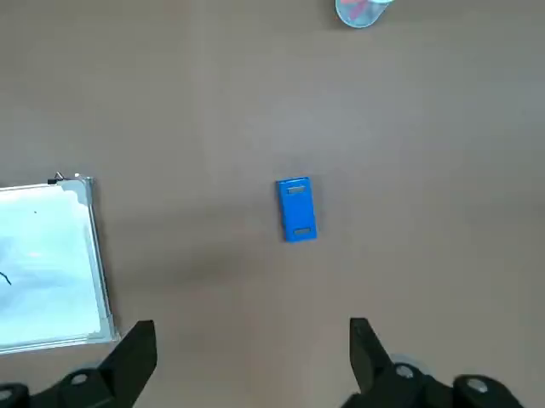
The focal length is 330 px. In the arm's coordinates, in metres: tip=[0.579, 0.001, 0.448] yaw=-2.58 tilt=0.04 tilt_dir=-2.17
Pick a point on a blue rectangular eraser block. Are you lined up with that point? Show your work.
Blue rectangular eraser block: pixel (294, 190)
Going straight down, the gripper lands at: (259, 212)
Offset right in the image ≈ 0.058 m
Offset up in the image ≈ 0.040 m
Image right, in the arm's axes = (cos(yaw), sin(yaw)) = (cos(-2.58), sin(-2.58)) = (-0.846, -0.533)
Image up, in the arm's axes = (-sin(yaw), cos(yaw)) = (0.533, -0.846)
Move = offset right · image right + offset up · image up = 0.058 · (-0.846, -0.533) + 0.040 · (0.533, -0.846) = (-0.028, -0.065) m
Target = tip + move = (0.579, 0.001) + (-0.028, -0.065) = (0.551, -0.064) m
Length of the move = √((-0.028)² + (-0.065)²) = 0.071 m
Lined up (within 0.02 m)? 0.071 ≥ 0.02, so no
